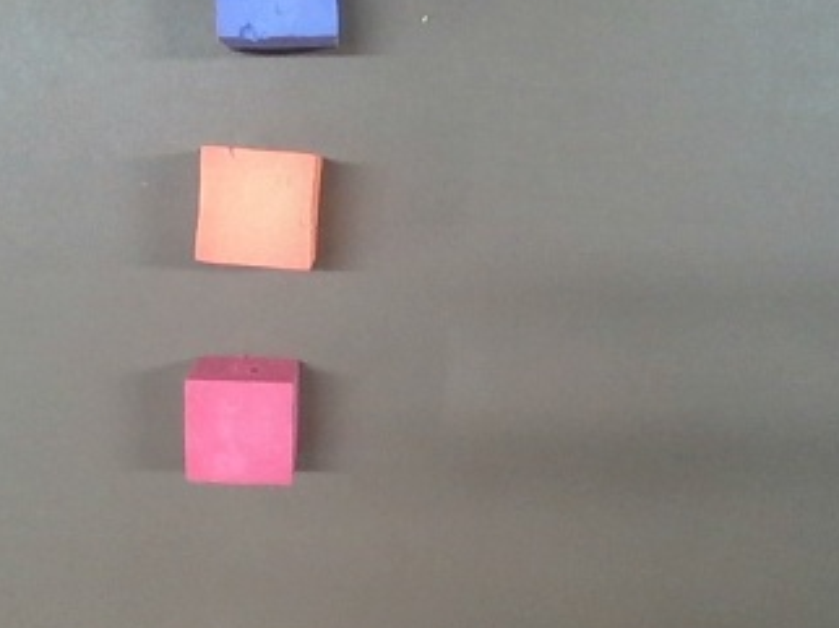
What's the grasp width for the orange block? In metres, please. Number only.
0.061
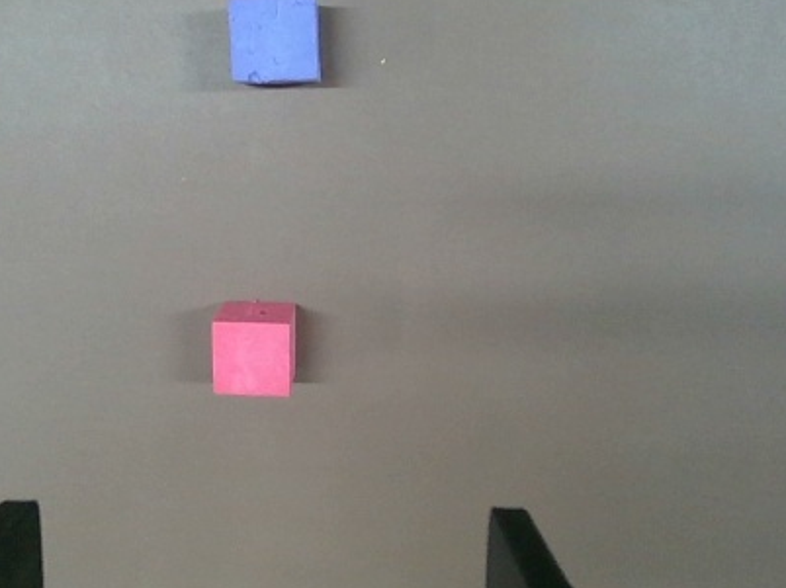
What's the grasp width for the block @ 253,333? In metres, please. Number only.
0.062
